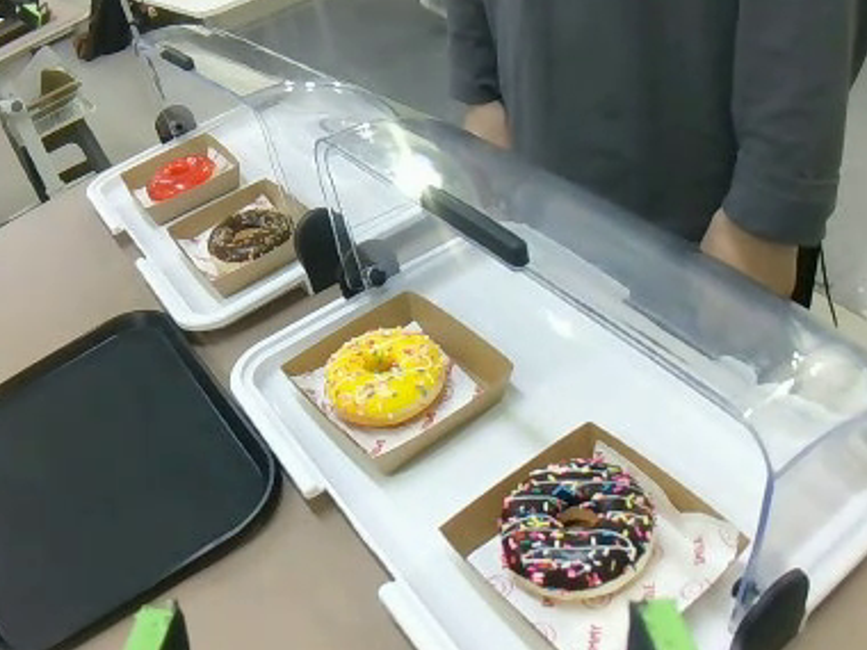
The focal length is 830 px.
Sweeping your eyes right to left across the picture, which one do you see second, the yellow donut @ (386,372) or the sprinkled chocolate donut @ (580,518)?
the yellow donut
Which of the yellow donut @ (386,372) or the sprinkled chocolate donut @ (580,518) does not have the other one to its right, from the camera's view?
the sprinkled chocolate donut
